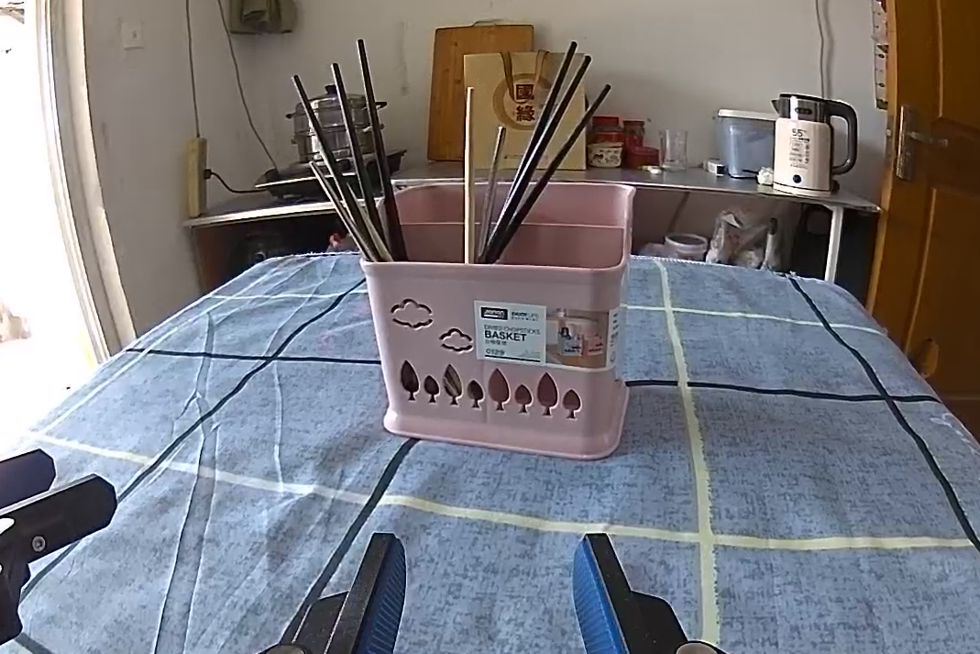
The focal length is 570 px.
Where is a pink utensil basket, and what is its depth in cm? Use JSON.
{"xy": [424, 408], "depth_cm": 34.0}
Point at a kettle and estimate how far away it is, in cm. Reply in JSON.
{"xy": [801, 130], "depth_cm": 100.5}
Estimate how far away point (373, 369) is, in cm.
42.4
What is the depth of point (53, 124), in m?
0.980
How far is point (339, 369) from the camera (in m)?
0.430
